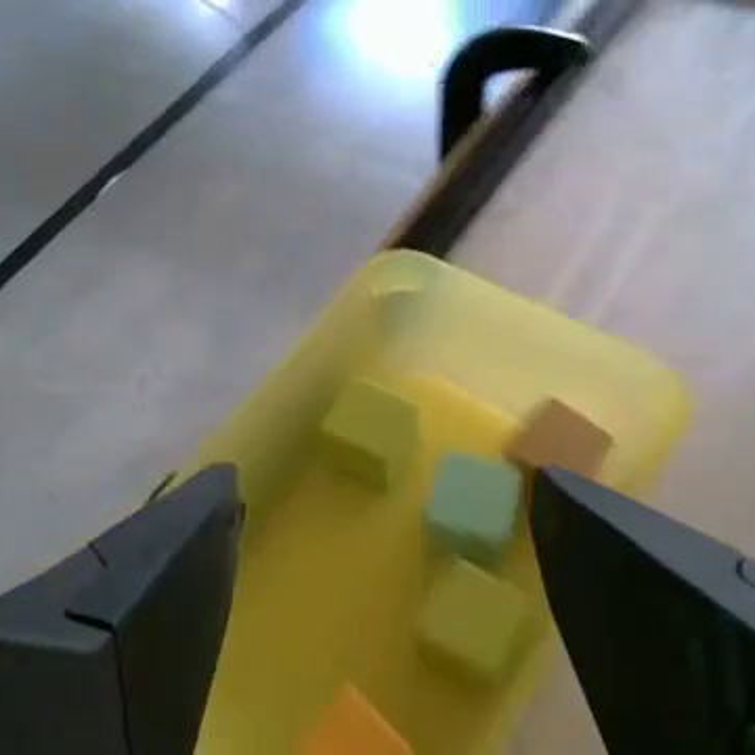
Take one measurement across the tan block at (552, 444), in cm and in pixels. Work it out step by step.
Real size ≈ 3.1 cm
Endpoints: (523, 423), (595, 477)
Size in the image = √((595 − 523)² + (477 − 423)²) = 90 px
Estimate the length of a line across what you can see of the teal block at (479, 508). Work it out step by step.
Real size ≈ 3.0 cm
Endpoints: (432, 493), (516, 521)
Size in the image = √((516 − 432)² + (521 − 493)²) = 89 px
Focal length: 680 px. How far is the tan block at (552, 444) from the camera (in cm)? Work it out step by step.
Distance from the camera = focal length × real size / size in the image = 680 × 3.1 / 90 = 23.4 cm
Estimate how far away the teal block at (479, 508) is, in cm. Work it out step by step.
Distance from the camera = focal length × real size / size in the image = 680 × 3.0 / 89 = 22.9 cm
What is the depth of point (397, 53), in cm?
186.7
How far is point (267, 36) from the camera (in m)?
2.016
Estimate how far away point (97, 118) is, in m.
1.927
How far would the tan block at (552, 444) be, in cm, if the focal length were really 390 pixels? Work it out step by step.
Distance from the camera = focal length × real size / size in the image = 390 × 3.1 / 90 = 13.4 cm
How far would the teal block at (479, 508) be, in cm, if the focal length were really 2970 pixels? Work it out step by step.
Distance from the camera = focal length × real size / size in the image = 2970 × 3.0 / 89 = 100.1 cm
